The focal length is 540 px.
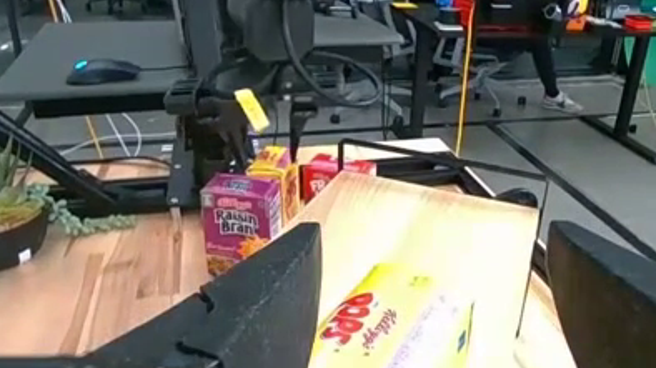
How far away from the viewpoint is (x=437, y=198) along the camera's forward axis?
502 millimetres

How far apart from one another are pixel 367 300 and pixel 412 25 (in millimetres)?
3113

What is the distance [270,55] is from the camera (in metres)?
0.469

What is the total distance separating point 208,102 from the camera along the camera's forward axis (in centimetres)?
55.3

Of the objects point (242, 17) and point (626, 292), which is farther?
point (242, 17)

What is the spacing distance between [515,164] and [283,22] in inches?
113.41

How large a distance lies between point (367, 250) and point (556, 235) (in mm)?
333

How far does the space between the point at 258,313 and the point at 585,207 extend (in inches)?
114.12

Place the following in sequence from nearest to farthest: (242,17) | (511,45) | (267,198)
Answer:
(242,17), (267,198), (511,45)

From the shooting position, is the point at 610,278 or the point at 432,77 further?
the point at 432,77

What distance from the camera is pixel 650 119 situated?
12.366 ft

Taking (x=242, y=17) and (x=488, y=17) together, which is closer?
(x=242, y=17)

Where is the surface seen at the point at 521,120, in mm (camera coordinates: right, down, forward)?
(1387, -450, 3714)

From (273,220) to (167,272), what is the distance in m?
0.161

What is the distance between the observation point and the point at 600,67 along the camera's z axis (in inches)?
179.40

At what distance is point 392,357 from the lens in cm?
15.2

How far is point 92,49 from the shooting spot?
130.8 centimetres

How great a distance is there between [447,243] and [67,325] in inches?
15.33

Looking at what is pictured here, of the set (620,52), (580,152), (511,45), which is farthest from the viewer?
(620,52)

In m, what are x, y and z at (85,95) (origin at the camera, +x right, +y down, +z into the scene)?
(-0.446, -0.166, 1.049)

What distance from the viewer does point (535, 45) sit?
289.1 cm

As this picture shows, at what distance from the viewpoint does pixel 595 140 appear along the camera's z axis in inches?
134.77

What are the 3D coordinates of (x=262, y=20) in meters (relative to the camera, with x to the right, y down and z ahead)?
(-0.054, -0.136, 0.451)
